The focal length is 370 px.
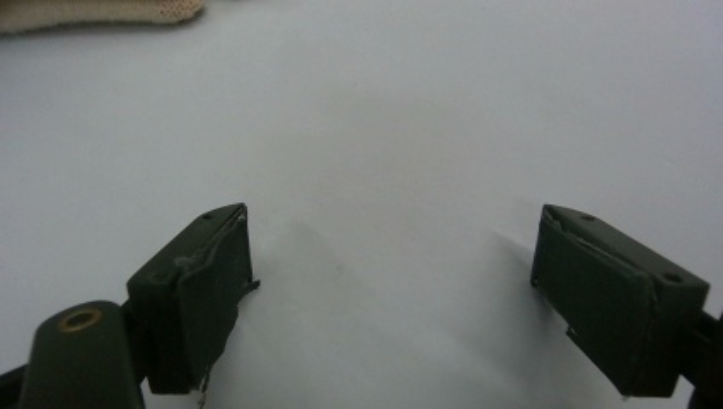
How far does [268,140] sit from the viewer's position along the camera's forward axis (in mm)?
129

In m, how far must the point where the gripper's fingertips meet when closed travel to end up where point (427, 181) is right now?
0.021

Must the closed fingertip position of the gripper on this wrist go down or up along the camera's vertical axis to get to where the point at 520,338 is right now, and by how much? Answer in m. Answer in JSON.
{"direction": "down", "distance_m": 0.030}

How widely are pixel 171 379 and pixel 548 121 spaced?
5.39 inches

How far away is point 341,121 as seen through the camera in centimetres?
13.3

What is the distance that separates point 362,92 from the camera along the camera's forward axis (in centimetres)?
14.0

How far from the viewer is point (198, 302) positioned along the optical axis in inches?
2.52

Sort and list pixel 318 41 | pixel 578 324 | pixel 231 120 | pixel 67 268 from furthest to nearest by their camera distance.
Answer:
pixel 318 41 > pixel 231 120 > pixel 67 268 > pixel 578 324

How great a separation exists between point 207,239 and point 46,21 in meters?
0.150

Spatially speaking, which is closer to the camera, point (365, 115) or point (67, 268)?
point (67, 268)

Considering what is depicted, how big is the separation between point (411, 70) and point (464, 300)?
0.091 metres

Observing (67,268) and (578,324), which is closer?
(578,324)

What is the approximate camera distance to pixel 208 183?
0.121 metres

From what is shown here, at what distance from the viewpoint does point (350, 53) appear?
0.492 feet

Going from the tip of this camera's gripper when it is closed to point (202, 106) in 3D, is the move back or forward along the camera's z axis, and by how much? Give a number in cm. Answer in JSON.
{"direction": "forward", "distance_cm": 2.4}

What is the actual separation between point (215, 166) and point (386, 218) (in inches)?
2.35

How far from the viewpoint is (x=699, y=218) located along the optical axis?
0.117 metres

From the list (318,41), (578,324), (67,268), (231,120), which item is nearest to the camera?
(578,324)

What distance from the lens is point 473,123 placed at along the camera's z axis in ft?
0.439

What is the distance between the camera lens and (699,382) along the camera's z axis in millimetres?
56

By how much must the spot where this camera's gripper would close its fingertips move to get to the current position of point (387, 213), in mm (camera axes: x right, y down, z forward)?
(0, -3, 4)

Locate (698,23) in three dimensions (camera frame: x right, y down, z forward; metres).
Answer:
(0.148, -0.080, 0.163)

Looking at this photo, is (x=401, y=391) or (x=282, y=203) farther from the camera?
(x=282, y=203)

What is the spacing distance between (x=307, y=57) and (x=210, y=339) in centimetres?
11.7

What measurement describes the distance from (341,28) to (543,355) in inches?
5.59

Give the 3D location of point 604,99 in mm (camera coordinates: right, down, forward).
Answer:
(93, -40, 140)

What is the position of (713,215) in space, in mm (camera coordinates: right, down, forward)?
(113, 4, 118)
